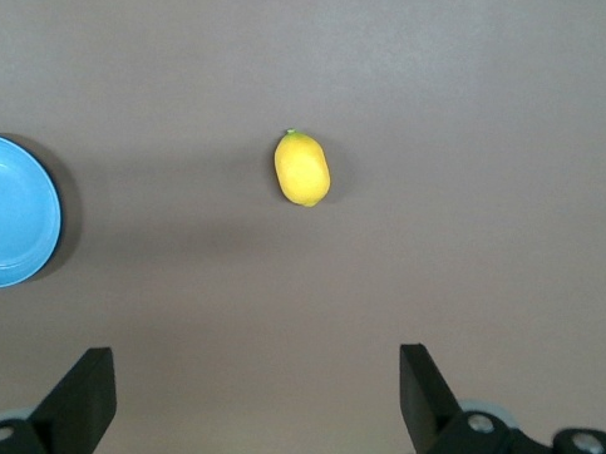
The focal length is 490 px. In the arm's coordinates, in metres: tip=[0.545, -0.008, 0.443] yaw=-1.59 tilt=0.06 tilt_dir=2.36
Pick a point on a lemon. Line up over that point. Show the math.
Lemon: pixel (303, 168)
Spot straight below the gripper: (291, 173)
Gap right in the image ≈ 0.013 m
Gap up in the image ≈ 0.005 m
Image right, in the arm's axes = (cos(yaw), sin(yaw)) = (cos(-1.59), sin(-1.59)) = (-0.019, -1.000)
Image up, in the arm's axes = (-sin(yaw), cos(yaw)) = (1.000, -0.019)
Move = gap right × image right + gap up × image up = 0.013 × (-0.019, -1.000) + 0.005 × (1.000, -0.019) = (0.005, -0.013) m
Goal = tip + move = (0.545, -0.008) + (0.005, -0.013) = (0.550, -0.021) m
Length of the move = √(0.005² + (-0.013)²) = 0.014 m
Lined up before moving (within 0.02 m)? 0.014 < 0.02, so yes
